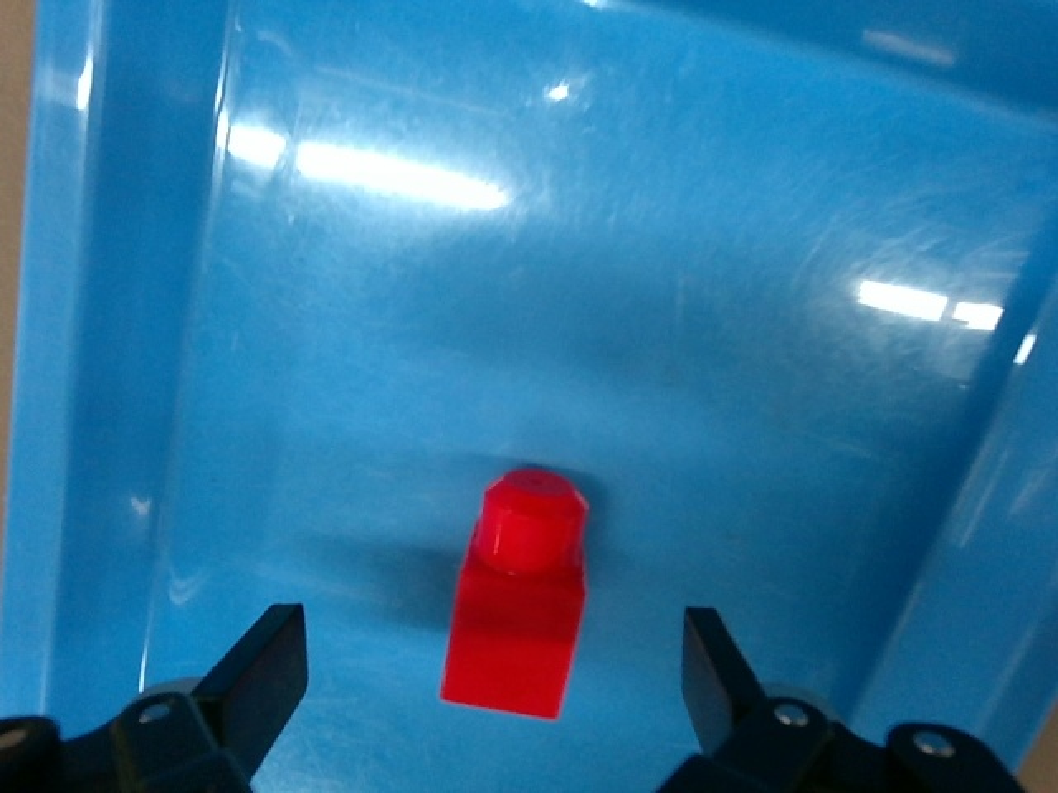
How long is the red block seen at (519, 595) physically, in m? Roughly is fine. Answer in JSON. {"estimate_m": 0.06}
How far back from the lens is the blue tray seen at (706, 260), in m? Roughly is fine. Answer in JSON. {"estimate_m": 0.16}
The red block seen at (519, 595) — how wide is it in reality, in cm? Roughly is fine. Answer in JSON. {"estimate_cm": 3}
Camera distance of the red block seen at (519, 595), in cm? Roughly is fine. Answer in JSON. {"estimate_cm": 16}
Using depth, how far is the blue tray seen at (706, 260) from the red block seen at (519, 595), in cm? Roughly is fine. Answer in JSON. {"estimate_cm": 10}
